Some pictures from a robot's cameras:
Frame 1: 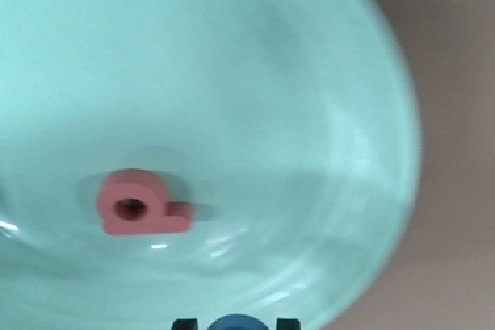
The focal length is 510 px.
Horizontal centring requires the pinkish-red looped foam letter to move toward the right.
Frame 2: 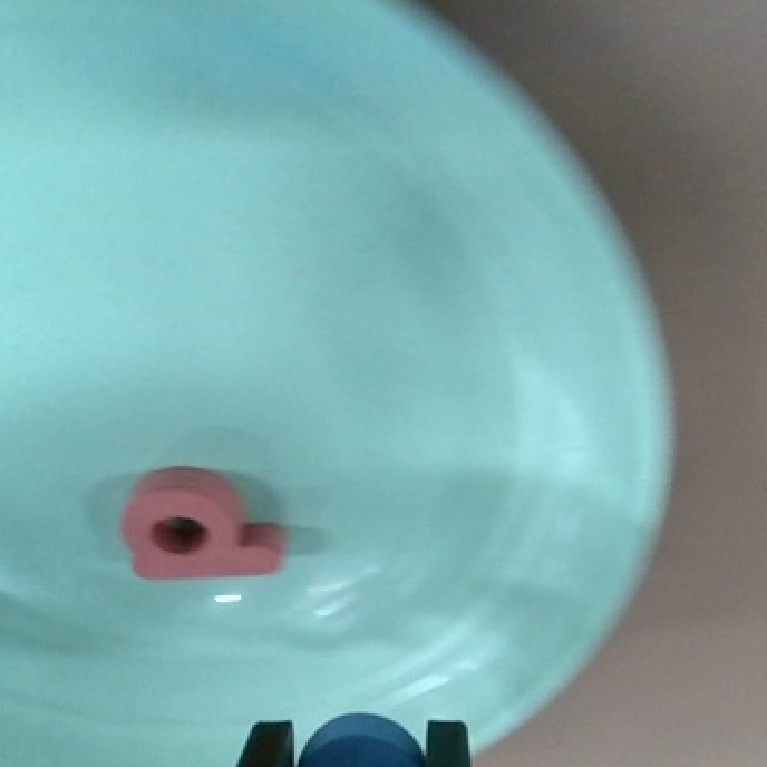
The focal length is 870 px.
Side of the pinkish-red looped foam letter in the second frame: left.
